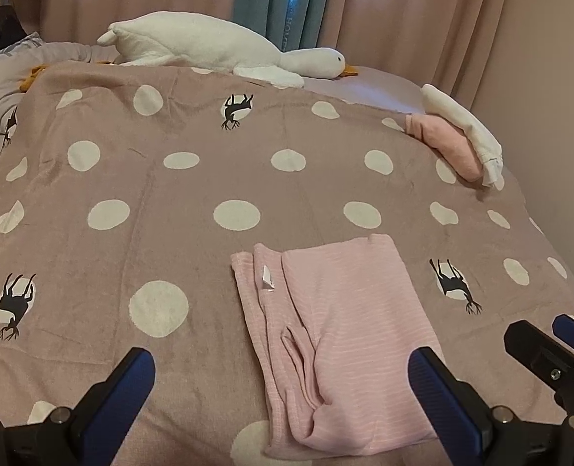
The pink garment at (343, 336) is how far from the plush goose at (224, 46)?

about 73.9 cm

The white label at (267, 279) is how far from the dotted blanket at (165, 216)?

about 18.9 cm

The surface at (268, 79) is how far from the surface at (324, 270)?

about 59.1 cm

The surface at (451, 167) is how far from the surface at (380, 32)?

about 92.3 cm

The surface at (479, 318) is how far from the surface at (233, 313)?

about 33.6 cm

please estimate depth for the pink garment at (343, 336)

about 28.8 cm

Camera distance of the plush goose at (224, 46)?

about 67.3 cm

